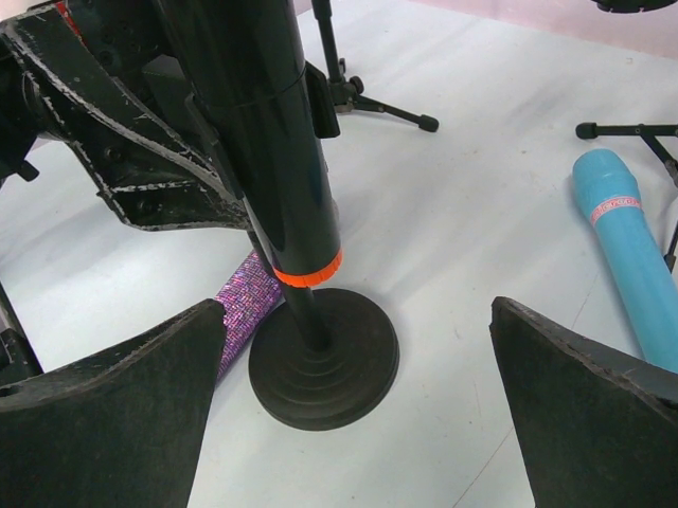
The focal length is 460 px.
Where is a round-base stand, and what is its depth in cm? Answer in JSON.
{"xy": [319, 388], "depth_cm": 30.9}
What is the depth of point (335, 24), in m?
0.74
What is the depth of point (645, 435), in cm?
7.0
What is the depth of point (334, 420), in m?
0.30
